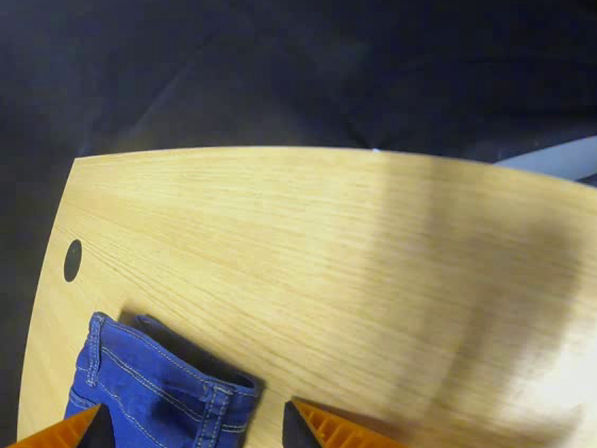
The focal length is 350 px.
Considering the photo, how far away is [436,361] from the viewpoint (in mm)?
116

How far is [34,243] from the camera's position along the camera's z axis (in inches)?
16.38

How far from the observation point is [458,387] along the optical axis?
107 mm

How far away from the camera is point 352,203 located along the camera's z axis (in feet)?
0.525

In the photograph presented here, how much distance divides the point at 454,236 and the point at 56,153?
53.0cm

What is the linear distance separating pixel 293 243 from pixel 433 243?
0.071 metres

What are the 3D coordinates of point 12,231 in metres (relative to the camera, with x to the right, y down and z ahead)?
(-0.427, -0.002, 0.385)

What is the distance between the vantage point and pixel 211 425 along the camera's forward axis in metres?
0.135

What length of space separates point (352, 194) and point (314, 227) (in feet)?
0.087

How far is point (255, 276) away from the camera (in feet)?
0.586

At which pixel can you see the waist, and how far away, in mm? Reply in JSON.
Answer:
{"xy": [165, 376], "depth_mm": 154}

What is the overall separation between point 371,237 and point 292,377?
80mm

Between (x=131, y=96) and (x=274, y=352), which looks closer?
(x=274, y=352)

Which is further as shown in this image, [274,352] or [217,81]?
[217,81]

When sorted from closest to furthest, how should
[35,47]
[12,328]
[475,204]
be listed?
[475,204]
[35,47]
[12,328]

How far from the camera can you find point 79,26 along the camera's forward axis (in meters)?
0.272

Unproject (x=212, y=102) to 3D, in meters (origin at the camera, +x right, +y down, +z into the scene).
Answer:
(-0.109, -0.199, 0.450)

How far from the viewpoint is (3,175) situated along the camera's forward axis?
36.2 centimetres
